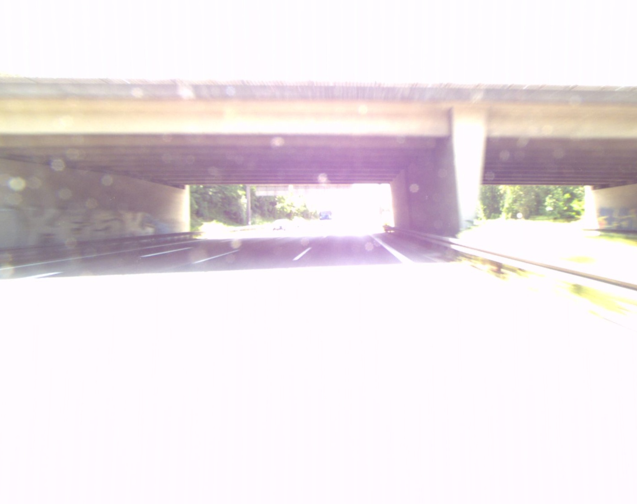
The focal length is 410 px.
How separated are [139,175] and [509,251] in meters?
31.3

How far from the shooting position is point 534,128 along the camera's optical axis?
627 inches

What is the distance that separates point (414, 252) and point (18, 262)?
18.2 meters

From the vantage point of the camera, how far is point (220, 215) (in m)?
61.8

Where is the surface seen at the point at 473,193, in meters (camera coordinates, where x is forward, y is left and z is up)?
(15.73, -6.15, 2.29)

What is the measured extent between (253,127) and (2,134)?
9438mm

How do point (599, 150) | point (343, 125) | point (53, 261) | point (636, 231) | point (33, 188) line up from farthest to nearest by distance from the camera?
point (636, 231)
point (33, 188)
point (53, 261)
point (599, 150)
point (343, 125)

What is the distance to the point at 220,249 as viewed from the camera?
24.4 m

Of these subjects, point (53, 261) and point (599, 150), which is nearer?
point (599, 150)

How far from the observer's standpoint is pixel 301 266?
551 inches

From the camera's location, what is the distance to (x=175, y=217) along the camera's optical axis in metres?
39.5

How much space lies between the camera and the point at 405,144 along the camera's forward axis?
18812 mm

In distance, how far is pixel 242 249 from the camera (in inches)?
912

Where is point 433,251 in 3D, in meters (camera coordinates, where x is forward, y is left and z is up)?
(18.19, -5.21, 0.03)

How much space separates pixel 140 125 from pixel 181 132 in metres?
1.58

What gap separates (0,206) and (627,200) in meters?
46.4

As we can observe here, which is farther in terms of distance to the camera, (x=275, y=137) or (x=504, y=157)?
(x=504, y=157)

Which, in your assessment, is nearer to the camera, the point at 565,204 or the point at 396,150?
the point at 396,150

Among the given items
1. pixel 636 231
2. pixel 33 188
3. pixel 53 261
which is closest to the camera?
pixel 53 261

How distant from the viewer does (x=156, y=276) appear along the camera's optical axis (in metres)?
13.3

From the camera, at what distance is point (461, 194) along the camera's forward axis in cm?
1576

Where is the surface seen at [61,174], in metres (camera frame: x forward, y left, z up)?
(24.17, 14.39, 4.41)

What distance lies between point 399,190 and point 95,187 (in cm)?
2249
